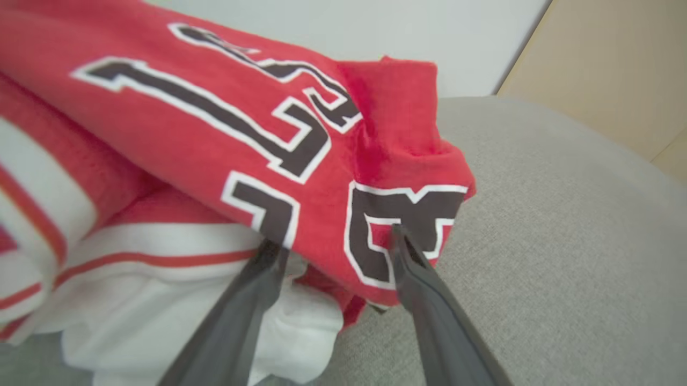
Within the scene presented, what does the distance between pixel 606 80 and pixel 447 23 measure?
52.8 cm

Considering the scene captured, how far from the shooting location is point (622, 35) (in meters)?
0.686

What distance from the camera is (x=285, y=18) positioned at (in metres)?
0.439

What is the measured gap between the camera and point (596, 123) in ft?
2.471

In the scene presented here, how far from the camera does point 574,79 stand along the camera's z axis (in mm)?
760

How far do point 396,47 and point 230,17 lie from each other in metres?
0.372

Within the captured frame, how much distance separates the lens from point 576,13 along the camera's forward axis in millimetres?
685

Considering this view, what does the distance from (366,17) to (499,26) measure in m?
0.456

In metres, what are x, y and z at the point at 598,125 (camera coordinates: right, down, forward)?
(0.770, -0.264, 0.746)

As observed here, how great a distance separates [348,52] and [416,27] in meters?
0.187

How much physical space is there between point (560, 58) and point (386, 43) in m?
0.593

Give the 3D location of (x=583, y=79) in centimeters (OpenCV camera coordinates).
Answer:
(73.1, -40.4, 75.1)

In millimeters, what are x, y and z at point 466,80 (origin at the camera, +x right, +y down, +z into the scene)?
(381, -408, 794)

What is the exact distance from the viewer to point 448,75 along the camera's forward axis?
742 mm

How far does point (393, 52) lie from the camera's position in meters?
0.593

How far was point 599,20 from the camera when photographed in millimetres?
691

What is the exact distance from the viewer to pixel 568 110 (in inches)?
31.83
